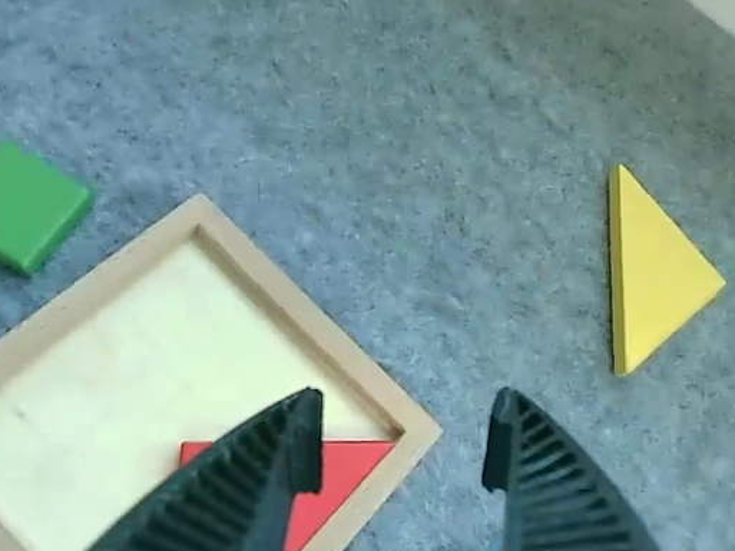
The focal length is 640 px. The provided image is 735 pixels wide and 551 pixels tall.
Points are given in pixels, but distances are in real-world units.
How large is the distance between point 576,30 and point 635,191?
0.301ft

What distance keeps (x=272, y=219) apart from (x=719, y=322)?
0.188 metres

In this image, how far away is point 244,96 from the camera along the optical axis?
0.845 feet

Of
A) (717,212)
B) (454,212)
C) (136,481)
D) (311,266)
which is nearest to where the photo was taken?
(136,481)

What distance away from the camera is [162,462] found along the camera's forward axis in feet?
0.652

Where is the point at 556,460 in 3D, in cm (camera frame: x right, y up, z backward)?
(3.0, -2.9, -10.1)

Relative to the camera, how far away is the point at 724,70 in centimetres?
32.7

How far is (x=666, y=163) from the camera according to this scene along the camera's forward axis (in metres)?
0.296

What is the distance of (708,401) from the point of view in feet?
0.834

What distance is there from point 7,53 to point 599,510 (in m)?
0.251

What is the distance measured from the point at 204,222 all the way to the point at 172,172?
2.8 centimetres

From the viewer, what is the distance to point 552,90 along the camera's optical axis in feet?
0.974

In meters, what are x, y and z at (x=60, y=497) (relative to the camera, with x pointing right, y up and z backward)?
(-0.090, -0.065, -0.188)

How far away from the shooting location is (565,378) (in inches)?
9.60

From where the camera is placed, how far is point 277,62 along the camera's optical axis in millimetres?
267

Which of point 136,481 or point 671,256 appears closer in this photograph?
point 136,481

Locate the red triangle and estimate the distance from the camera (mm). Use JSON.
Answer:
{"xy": [347, 477], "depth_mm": 204}

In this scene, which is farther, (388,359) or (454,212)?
(454,212)
